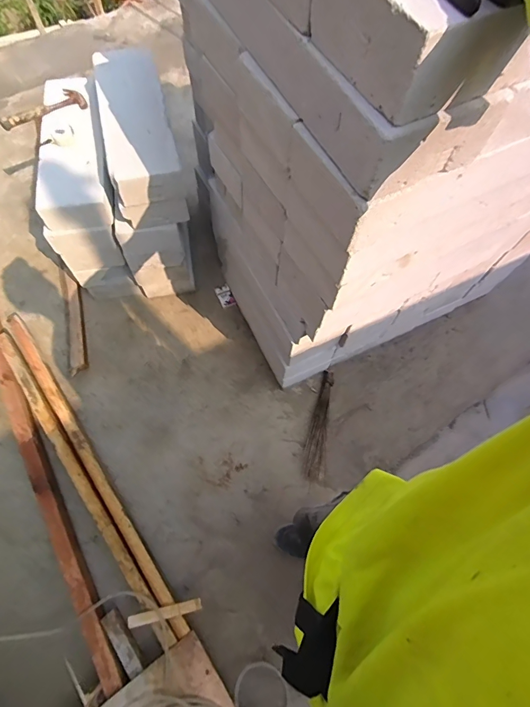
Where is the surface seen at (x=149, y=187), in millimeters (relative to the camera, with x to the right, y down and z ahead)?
(-338, -484, 1134)

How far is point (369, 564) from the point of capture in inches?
13.45

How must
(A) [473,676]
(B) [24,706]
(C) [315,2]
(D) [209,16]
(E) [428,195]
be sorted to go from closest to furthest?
(A) [473,676]
(C) [315,2]
(E) [428,195]
(D) [209,16]
(B) [24,706]

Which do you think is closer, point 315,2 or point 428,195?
point 315,2

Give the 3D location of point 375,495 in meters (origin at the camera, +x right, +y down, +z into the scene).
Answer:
(0.138, 0.177, 0.487)

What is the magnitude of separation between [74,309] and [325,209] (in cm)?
130.9

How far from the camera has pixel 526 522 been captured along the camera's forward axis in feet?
0.682

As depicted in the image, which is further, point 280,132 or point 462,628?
point 280,132

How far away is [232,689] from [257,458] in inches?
25.55

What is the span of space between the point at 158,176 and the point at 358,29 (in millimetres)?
799

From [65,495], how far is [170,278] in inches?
34.22

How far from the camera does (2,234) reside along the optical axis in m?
1.754

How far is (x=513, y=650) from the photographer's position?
6.99 inches

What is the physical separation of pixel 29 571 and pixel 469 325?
71.45 inches

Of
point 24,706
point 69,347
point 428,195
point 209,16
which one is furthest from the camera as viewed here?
point 69,347

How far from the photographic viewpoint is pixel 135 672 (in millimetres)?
1087

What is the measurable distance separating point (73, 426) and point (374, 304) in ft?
3.504

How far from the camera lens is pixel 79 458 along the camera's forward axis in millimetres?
1270

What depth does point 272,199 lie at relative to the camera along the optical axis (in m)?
0.831

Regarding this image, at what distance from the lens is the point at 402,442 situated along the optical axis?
1.420m

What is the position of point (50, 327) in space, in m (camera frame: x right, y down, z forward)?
(-0.877, -0.105, 1.588)

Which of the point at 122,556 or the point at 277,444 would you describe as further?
the point at 277,444

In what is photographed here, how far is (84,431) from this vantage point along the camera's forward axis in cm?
137.2
